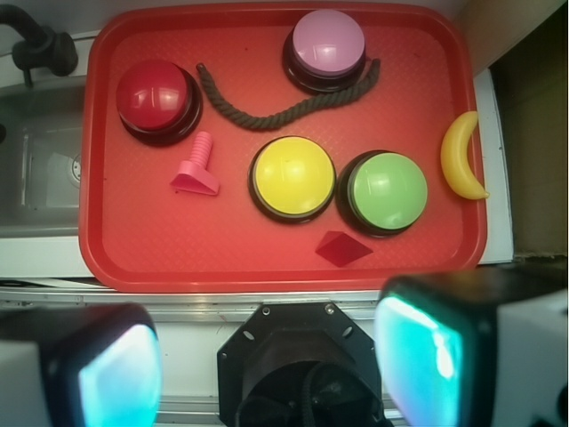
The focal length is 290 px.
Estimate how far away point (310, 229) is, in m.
0.294
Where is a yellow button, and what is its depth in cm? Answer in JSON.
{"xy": [292, 174], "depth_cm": 27.1}
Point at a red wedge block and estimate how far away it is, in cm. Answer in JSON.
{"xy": [343, 248], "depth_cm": 29.1}
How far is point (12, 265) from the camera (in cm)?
29.1
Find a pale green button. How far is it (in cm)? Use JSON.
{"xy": [388, 190], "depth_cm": 26.7}
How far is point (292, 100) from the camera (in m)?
0.303
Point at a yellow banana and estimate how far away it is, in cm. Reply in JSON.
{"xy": [463, 157], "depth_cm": 28.3}
